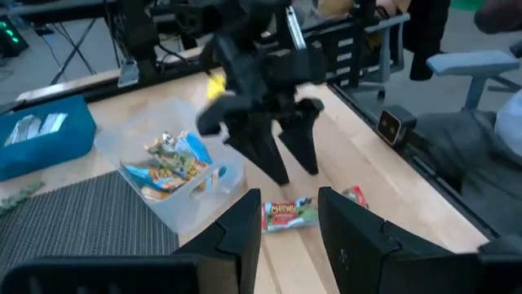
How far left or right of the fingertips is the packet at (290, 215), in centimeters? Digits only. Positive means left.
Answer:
-2.3
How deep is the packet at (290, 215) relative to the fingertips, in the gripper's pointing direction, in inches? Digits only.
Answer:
7.0
